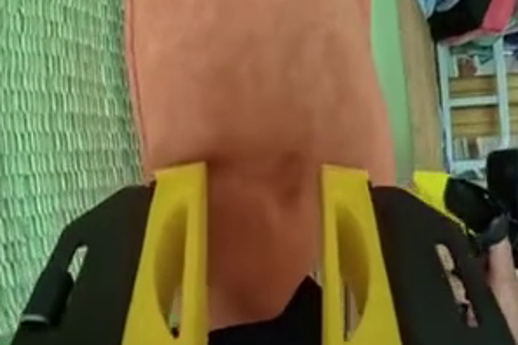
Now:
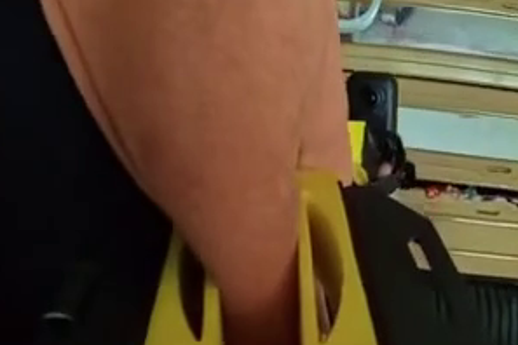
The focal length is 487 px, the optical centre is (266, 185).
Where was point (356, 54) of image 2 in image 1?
hidden
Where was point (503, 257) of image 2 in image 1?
out of view
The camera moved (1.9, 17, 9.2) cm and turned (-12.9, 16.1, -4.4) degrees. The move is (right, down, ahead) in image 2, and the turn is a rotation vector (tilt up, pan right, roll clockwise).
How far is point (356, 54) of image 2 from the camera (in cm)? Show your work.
Same point in image 1: hidden, so can't triangulate
Estimated depth: about 193.9 cm
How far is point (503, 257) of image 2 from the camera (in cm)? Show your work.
Same point in image 1: out of view, so can't triangulate
Estimated depth: about 202.1 cm
